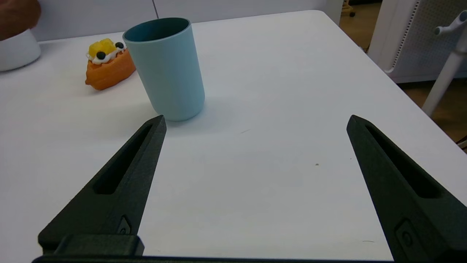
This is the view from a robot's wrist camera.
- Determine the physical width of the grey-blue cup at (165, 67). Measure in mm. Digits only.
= 79
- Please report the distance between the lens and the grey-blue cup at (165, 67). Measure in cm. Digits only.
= 28.9
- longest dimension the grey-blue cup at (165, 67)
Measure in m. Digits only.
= 0.141
